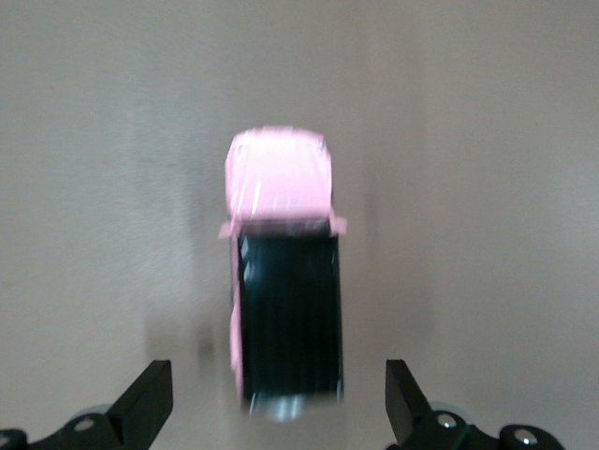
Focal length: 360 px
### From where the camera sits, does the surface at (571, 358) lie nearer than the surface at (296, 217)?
no

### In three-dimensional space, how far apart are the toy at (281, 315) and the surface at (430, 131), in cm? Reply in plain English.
Straight line: 14.2 centimetres.

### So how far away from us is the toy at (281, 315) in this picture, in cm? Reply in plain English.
Its depth is about 13.5 centimetres.

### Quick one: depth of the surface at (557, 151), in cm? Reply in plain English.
Maybe 22.2 centimetres.

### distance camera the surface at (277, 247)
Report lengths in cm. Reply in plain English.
That's 13.6 centimetres.

